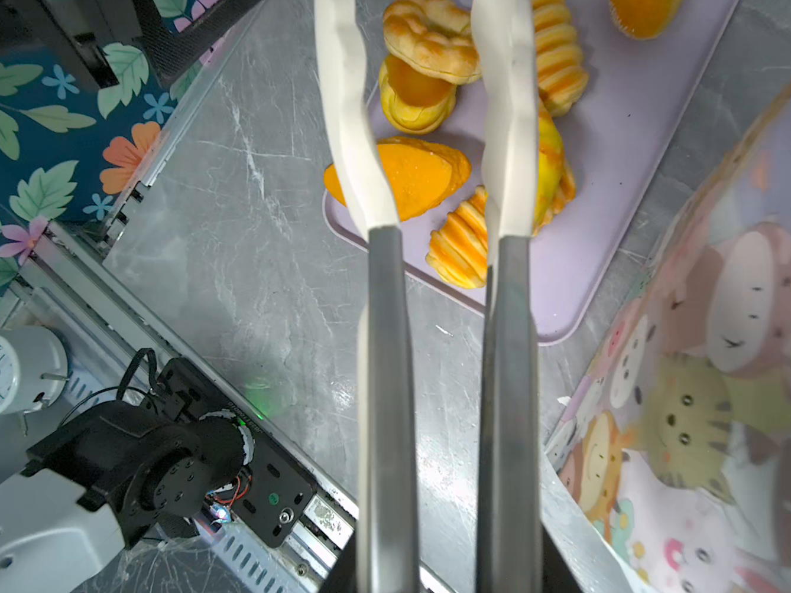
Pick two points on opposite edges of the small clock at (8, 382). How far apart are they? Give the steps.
True size: about 7.6 cm
Edge pixels: (3, 330), (11, 412)
Size in pixels = sqrt((11 - 3)^2 + (412 - 330)^2) = 82 px
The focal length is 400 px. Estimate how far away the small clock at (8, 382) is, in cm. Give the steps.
Distance from the camera = focal length * true size / size in pixels = 400 * 7.6 / 82 = 37.1 cm
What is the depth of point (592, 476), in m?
0.21
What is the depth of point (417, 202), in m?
0.34
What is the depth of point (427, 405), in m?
0.38
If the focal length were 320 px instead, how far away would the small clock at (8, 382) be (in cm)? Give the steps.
Distance from the camera = focal length * true size / size in pixels = 320 * 7.6 / 82 = 29.7 cm
